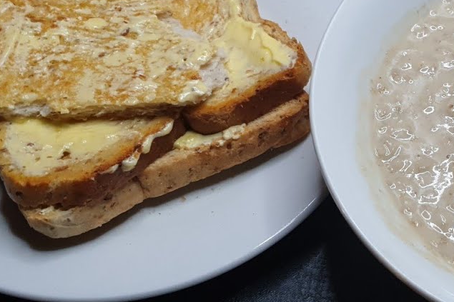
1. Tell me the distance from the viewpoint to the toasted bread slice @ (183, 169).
I'd estimate 12.5 inches.
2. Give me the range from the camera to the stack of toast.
That's 12.6 inches.
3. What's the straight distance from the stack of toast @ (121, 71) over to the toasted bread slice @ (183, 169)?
Best guess: 1.6 inches.
